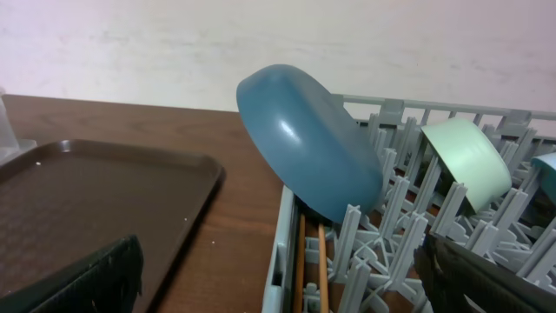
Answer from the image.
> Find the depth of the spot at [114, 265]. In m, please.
About 0.077 m.
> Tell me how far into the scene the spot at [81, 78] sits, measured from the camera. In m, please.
I'd say 0.610 m.
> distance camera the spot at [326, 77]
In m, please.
0.553 m from the camera.
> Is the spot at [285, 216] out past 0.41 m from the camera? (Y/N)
N
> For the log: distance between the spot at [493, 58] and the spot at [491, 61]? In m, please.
Around 0.005 m.
